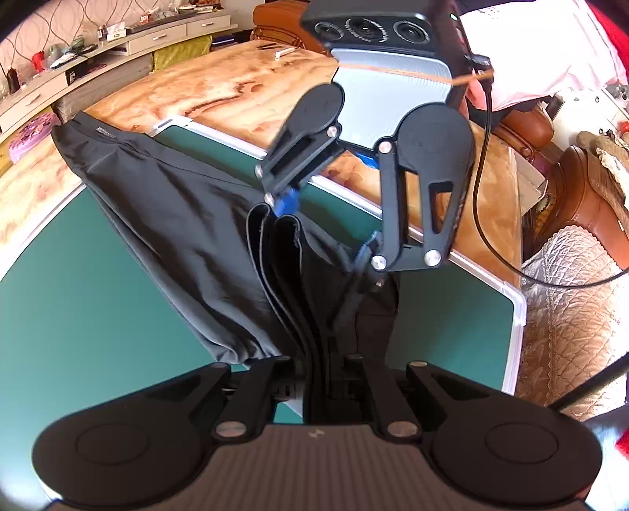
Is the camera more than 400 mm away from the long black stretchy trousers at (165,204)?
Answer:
no
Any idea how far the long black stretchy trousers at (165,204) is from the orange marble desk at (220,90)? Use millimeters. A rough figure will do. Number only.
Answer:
354
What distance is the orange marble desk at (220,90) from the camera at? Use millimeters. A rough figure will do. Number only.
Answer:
495
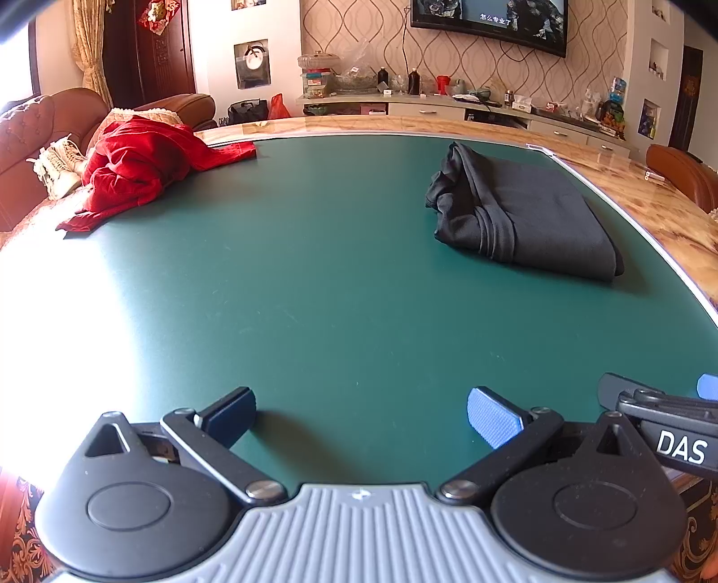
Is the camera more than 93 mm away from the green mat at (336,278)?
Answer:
yes
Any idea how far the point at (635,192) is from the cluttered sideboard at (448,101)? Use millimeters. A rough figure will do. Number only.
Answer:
1668
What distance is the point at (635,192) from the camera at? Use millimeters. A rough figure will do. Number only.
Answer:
479
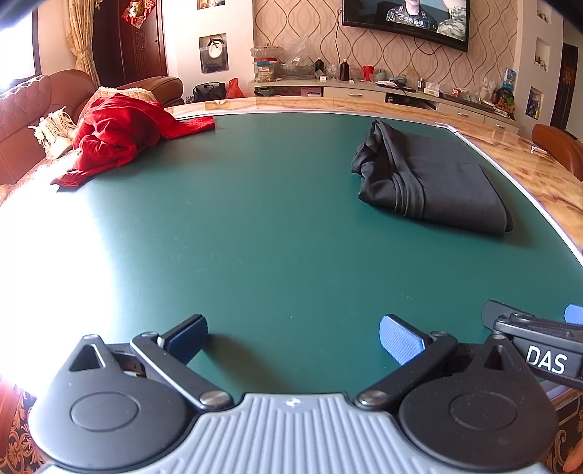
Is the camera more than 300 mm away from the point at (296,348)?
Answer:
no
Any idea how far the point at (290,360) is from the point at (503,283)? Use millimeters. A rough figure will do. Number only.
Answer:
185
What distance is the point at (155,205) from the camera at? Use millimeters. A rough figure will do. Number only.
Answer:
254
